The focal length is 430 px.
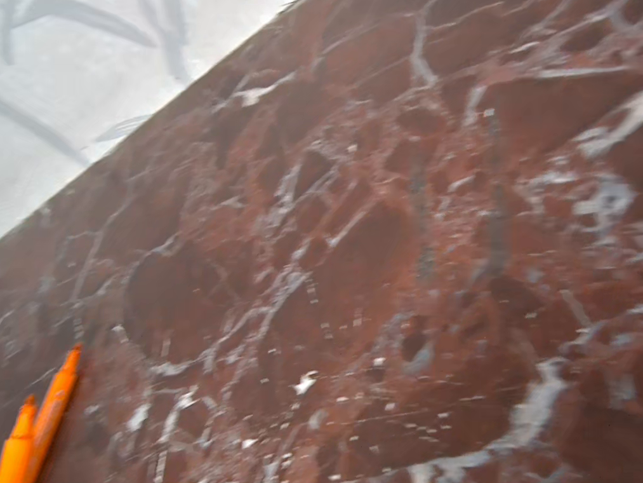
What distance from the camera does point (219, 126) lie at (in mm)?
460

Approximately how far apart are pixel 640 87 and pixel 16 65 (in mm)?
638

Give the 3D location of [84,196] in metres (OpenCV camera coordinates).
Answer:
(-0.297, -0.051, 0.587)

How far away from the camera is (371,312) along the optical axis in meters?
0.252

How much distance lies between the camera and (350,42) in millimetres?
390

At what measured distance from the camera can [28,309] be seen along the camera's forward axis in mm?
537

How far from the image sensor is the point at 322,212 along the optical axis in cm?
31.5

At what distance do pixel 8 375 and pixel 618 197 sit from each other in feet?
1.923

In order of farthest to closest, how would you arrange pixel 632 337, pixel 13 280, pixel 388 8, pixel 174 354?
pixel 13 280, pixel 388 8, pixel 174 354, pixel 632 337

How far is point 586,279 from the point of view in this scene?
0.620 feet

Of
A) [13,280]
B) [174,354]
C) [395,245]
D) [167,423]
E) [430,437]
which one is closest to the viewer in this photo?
[430,437]

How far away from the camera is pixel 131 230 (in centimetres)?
47.1

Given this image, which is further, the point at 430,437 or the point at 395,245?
the point at 395,245

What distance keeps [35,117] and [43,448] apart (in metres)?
0.412

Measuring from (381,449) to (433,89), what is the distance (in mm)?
226

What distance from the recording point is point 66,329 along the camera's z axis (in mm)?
462

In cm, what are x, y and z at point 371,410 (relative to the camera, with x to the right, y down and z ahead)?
(2.7, 8.6, 22.4)

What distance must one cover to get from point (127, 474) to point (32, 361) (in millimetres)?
230

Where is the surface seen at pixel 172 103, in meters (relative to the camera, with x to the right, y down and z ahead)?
(-0.176, -0.154, 0.556)

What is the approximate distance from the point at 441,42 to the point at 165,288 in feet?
0.963

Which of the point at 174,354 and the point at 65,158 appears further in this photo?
the point at 65,158

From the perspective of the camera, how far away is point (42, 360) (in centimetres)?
46.4
